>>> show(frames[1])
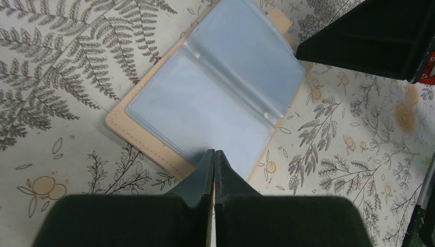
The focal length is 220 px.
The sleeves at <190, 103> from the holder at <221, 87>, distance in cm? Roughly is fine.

3

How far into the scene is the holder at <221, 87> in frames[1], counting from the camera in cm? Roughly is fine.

17

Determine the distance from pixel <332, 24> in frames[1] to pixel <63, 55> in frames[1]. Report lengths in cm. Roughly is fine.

19

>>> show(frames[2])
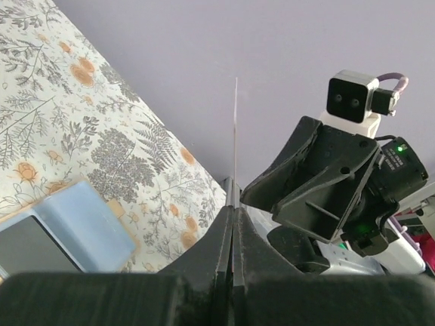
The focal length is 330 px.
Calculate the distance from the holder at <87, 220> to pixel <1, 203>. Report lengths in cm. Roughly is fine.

7

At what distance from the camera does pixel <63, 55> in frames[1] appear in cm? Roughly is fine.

13

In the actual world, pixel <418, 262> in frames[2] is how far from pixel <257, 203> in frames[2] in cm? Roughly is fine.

39

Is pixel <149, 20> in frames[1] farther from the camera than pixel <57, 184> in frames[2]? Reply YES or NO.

NO

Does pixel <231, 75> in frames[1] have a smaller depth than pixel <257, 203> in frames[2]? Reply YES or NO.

YES

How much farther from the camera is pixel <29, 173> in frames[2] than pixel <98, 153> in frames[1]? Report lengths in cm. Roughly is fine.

20

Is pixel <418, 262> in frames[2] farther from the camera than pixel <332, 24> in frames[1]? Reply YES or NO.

YES

